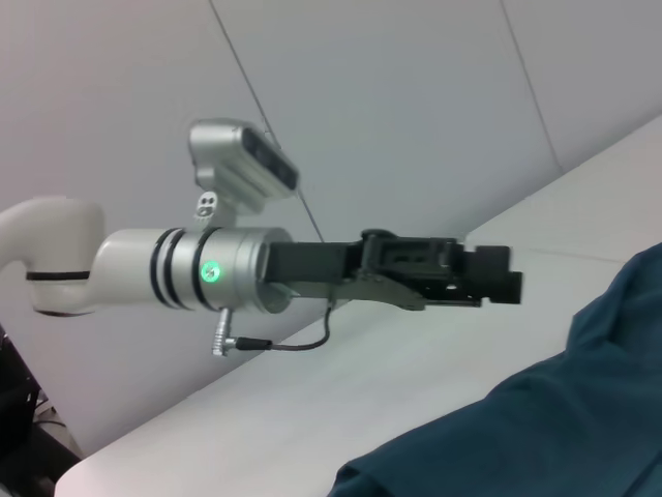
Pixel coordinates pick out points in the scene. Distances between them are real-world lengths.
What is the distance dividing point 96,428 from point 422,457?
543 millimetres

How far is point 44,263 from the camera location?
0.445m

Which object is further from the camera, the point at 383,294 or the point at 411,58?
the point at 411,58

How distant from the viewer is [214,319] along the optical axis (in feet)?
2.770

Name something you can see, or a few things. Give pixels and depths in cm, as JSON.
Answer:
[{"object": "shirt", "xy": [538, 425], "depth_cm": 42.7}]

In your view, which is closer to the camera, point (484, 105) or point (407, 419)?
point (407, 419)

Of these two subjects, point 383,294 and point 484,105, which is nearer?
point 383,294

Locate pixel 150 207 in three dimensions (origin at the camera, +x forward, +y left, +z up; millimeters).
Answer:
(794, 235, 55)

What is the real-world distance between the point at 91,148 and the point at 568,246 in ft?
1.864

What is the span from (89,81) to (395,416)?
528mm

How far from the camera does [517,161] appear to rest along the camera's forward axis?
3.138ft

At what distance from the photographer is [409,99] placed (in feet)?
2.910

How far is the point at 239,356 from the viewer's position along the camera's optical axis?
0.856 metres

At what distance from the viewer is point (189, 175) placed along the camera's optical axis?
803 mm

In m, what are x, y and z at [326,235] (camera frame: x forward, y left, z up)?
(0.883, 0.015, 0.022)

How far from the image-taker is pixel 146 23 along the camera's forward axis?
757mm

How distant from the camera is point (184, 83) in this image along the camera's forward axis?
78.4 centimetres

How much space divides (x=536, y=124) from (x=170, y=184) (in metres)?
0.549
